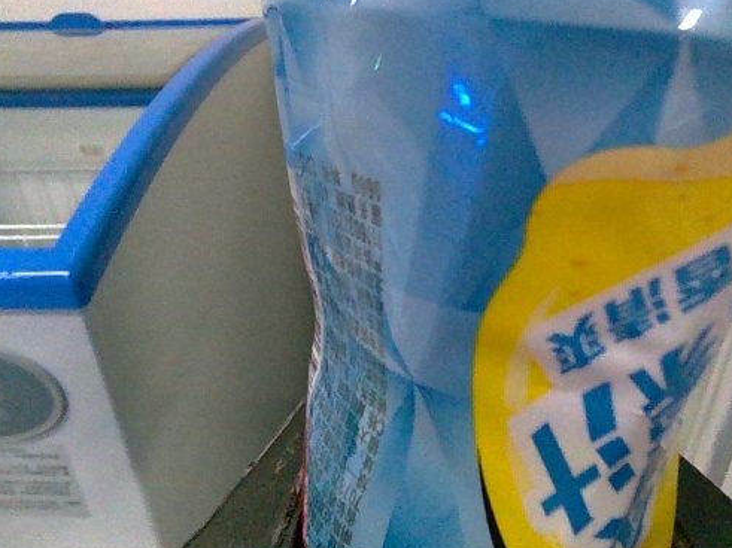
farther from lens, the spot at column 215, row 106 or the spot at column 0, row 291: The spot at column 215, row 106
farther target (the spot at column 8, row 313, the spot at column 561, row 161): The spot at column 8, row 313
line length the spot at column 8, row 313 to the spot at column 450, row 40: 34.1cm
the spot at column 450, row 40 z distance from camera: 5.0cm
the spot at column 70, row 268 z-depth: 31.7cm
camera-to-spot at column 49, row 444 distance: 36.8cm
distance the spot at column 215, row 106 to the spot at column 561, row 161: 50.4cm
